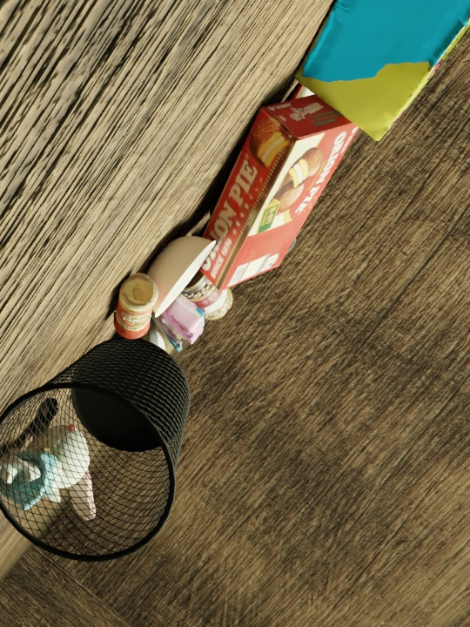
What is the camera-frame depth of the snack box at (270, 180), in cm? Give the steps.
Edge pixels: (321, 98), (214, 285)
Real size parallel to the image plane ≈ 24.7 cm
Size in pixels = √((321 - 214)² + (285 - 98)²) = 215 px
Focal length ≈ 800 px
Depth = focal length · real size / size in pixels = 800 · 24.7 / 215 = 91.9 cm
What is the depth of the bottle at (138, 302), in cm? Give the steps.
Edge pixels: (143, 273), (126, 338)
Real size parallel to the image plane ≈ 7.4 cm
Size in pixels = √((143 - 126)² + (338 - 273)²) = 67 px
Depth = focal length · real size / size in pixels = 800 · 7.4 / 67 = 88.4 cm
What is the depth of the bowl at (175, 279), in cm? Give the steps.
Edge pixels: (215, 241), (154, 315)
Real size parallel to the image plane ≈ 10.9 cm
Size in pixels = √((215 - 154)² + (315 - 241)²) = 96 px
Depth = focal length · real size / size in pixels = 800 · 10.9 / 96 = 90.8 cm
